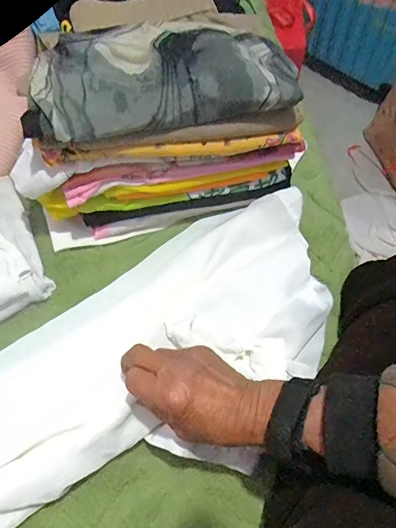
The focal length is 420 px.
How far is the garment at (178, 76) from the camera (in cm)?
41.7
